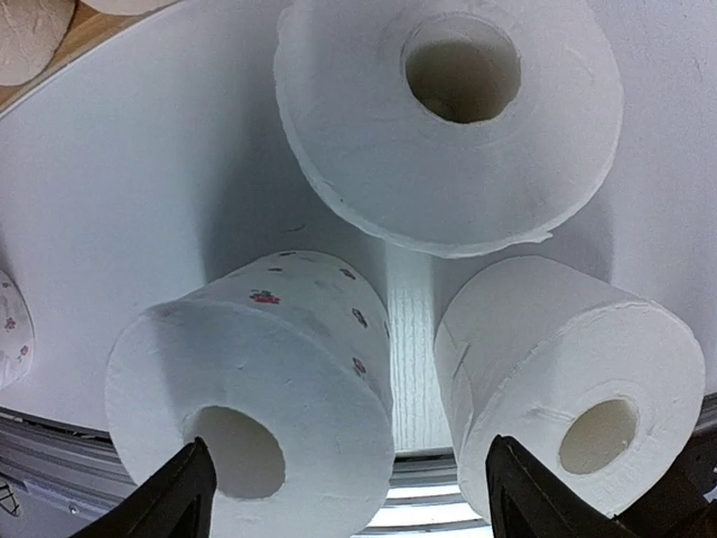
**Question:** Determine the displacement, expressed in the gripper frame, that brings the fingertips to the nearer-to-shelf white roll located at (454, 126).
**Answer:** The displacement from the fingertips to the nearer-to-shelf white roll located at (454, 126) in the end-effector frame is 3.1 cm right, 7.9 cm up and 4.9 cm forward.

